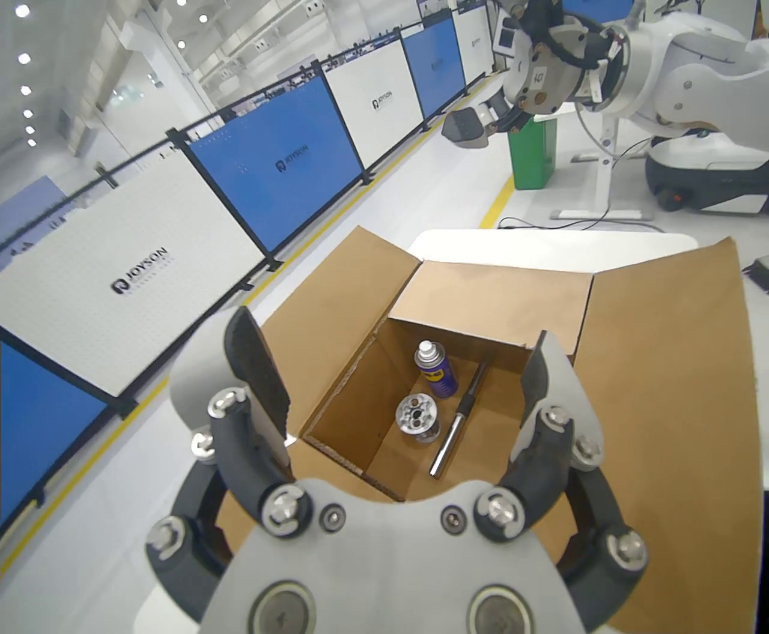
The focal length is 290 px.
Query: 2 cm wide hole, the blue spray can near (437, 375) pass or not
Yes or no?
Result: no
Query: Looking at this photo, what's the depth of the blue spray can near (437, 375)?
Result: 39.9 cm
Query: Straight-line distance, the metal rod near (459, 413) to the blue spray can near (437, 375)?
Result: 6.7 cm
